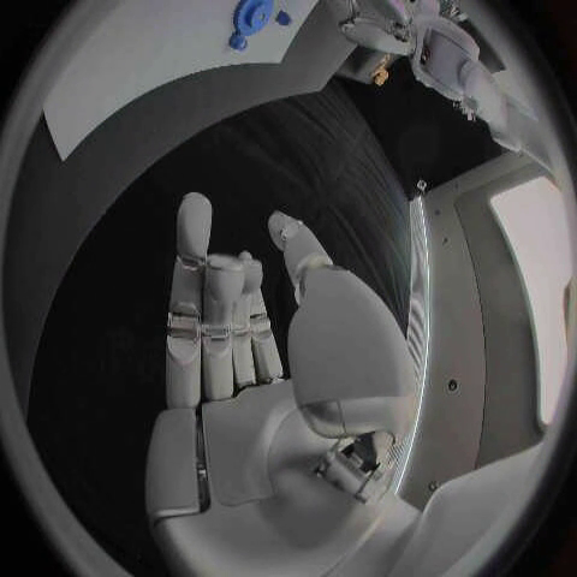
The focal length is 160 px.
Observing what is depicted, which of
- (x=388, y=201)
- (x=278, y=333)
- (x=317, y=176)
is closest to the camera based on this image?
(x=278, y=333)

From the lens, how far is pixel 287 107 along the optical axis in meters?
0.912

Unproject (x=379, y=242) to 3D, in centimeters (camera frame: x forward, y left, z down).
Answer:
(114.2, -75.8, -29.0)

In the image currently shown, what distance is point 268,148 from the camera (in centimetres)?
74.9

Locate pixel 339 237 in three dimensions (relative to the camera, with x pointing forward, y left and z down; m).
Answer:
(0.892, -0.323, -0.233)

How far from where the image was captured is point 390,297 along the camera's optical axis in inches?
41.61

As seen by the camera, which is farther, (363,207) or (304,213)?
(363,207)

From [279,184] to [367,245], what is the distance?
691 millimetres

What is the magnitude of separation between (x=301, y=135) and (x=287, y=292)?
887 millimetres

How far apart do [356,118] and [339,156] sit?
1.156 meters

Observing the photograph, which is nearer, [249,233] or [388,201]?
[249,233]

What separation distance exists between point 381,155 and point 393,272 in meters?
1.546

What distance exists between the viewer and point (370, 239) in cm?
107.6

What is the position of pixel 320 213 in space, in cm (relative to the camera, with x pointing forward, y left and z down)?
(85.0, -20.3, -32.9)

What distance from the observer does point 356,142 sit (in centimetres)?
135.6

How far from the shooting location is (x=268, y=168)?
0.727 metres

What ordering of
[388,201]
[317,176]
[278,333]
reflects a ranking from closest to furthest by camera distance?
1. [278,333]
2. [317,176]
3. [388,201]

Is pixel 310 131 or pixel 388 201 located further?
pixel 388 201

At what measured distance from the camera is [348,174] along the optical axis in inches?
43.48

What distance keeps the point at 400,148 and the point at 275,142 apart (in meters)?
2.329

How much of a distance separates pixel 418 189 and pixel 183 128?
3.251 metres

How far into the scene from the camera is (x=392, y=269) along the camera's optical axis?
1.179 metres

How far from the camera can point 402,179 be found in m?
2.067
